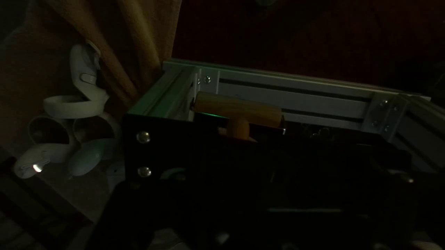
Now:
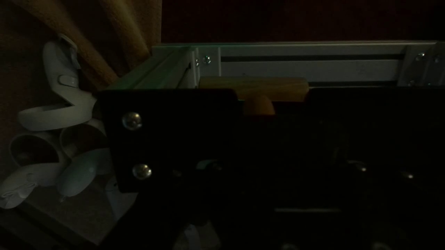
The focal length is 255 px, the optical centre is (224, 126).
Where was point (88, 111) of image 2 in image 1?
[101, 106]
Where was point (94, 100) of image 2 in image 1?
[107, 97]
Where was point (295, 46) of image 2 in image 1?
[282, 78]
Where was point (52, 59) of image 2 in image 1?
[77, 59]
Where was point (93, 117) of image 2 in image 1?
[104, 111]
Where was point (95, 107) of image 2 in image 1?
[107, 103]
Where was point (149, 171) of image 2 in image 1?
[149, 172]
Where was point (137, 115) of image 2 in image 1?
[147, 133]
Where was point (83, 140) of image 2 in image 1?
[92, 128]
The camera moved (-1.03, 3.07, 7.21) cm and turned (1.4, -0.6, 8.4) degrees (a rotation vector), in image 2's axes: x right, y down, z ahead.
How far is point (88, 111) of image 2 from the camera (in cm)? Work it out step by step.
In image 1: (101, 106)
Lens distortion: small
Without the rotation = (101, 106) rotated by (-1.4, 0.6, -8.4) degrees = (103, 130)
Parallax in y = 130 - 111 = 19 px
Pixels from centre = 130 - 126 = 4 px
Depth = (focal length × move down - pixels from centre × move ahead) / parallax = (255 × 3.07 - 4 × 7.21) / 19 = (782.85 - 28.84) / 19 = 754.01 / 19 = 39.7 cm
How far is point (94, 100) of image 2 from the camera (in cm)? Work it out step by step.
In image 1: (107, 97)
Lens distortion: small
Without the rotation = (107, 97) rotated by (-1.4, 0.6, -8.4) degrees = (108, 120)
Parallax in y = 120 - 100 = 20 px
Pixels from centre = 120 - 126 = -6 px
Depth = (focal length × move down - pixels from centre × move ahead) / parallax = (255 × 3.07 - (-6) × 7.21) / 20 = (782.85 - (-43.26)) / 20 = 826.11 / 20 = 41.3 cm
